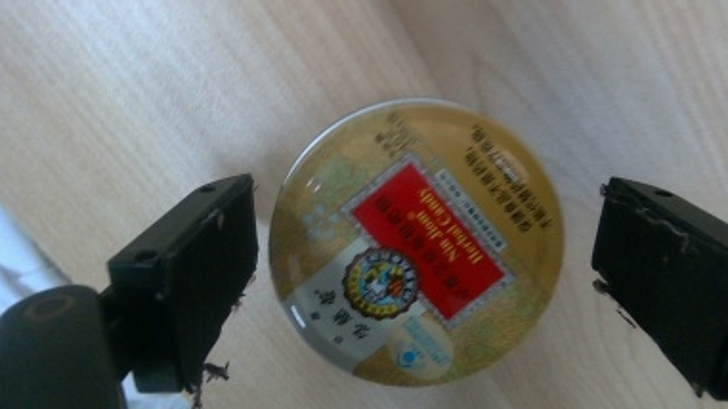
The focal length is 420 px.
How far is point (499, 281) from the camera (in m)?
0.101
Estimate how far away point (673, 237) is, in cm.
7.3
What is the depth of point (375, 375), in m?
0.104
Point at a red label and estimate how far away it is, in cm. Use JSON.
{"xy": [406, 215], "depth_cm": 9.7}
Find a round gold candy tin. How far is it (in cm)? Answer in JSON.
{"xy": [415, 243], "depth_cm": 9.8}
